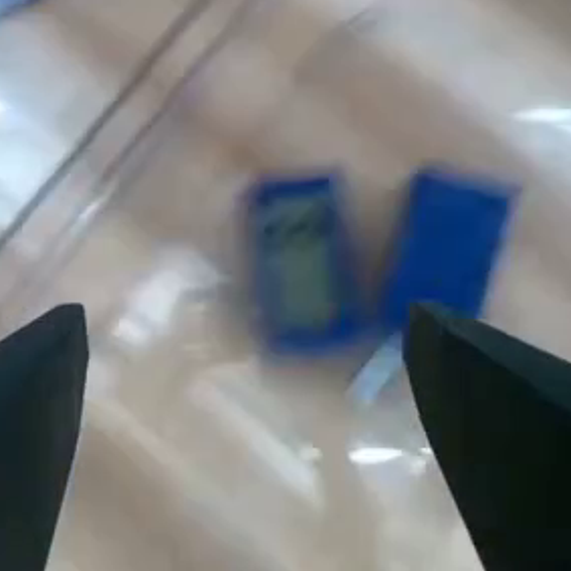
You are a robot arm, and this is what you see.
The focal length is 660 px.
How much does the blue block at pixel [307, 287] measure along its longest side?
(a) 13.3 centimeters
(b) 3.0 centimeters
(c) 28.1 centimeters
(d) 6.3 centimeters
d
What would you say the width of the blue block at pixel [307, 287] is?
(a) 3.8 centimeters
(b) 2.2 centimeters
a
please estimate depth for the blue block at pixel [307, 287]
(a) 23.2 centimeters
(b) 44.0 centimeters
(c) 83.5 centimeters
a
